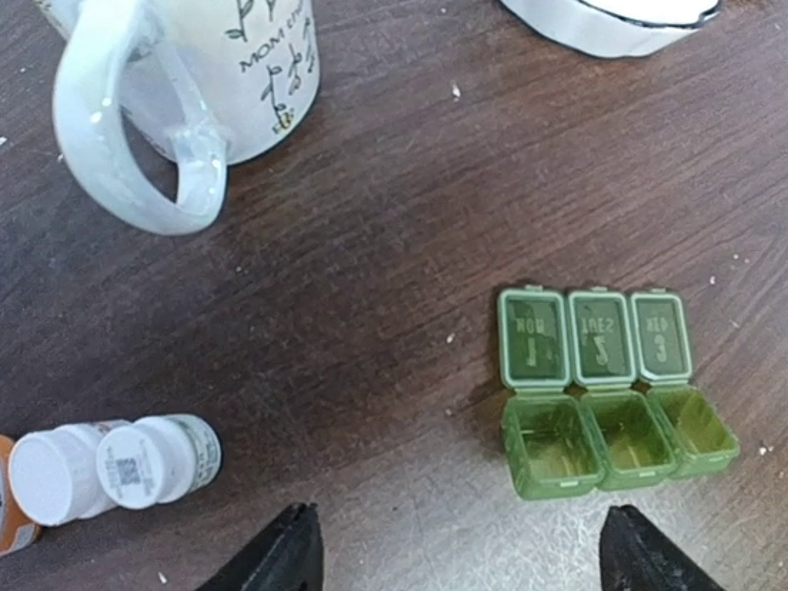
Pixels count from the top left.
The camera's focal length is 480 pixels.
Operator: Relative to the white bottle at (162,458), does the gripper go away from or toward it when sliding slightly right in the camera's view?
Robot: away from
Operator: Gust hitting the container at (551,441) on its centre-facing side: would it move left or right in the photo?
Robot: right
